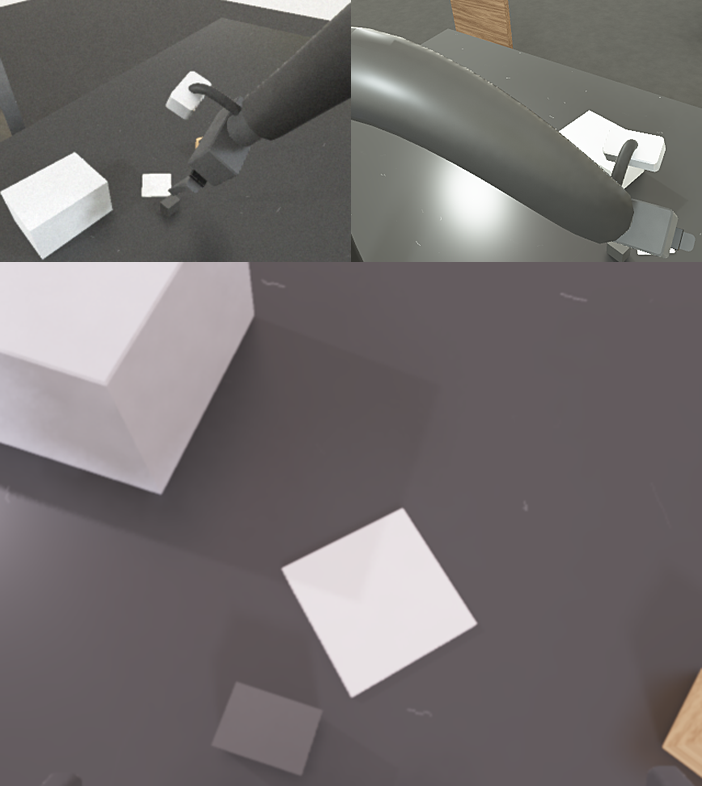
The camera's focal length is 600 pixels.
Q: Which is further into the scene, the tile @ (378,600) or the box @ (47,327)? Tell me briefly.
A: The tile, by depth.
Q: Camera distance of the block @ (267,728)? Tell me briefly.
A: Roughly 18.9 cm.
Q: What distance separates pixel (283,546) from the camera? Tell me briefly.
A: 23.8 cm or so.
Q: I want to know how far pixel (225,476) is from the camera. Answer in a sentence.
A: It's about 24.8 cm away.
